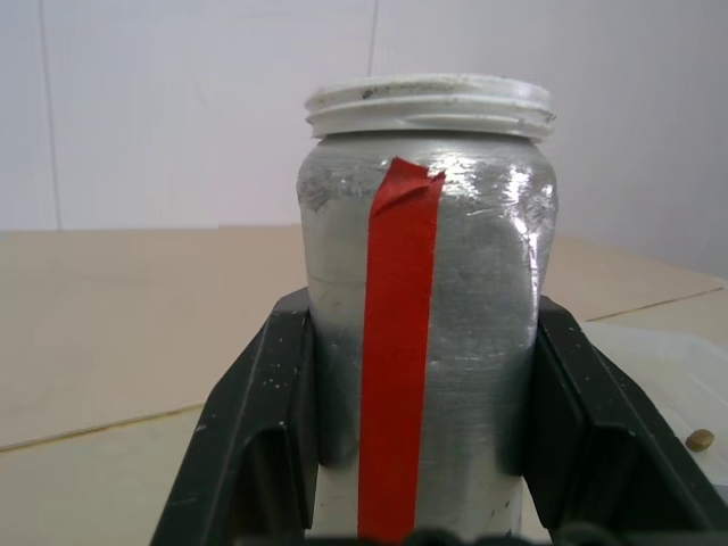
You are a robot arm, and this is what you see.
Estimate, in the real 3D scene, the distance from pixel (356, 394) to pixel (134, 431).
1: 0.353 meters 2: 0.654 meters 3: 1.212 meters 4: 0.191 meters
4: 0.191 meters
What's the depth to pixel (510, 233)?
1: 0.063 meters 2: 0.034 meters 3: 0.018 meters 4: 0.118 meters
1: 0.063 meters
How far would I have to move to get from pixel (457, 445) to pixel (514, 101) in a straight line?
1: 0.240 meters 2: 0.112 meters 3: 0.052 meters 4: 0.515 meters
3: 0.052 meters
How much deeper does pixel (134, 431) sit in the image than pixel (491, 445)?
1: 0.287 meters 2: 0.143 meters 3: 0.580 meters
2: 0.143 meters
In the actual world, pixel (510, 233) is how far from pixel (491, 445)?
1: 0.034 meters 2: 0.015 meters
1: 0.034 meters
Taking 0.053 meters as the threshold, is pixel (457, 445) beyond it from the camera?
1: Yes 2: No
1: Yes
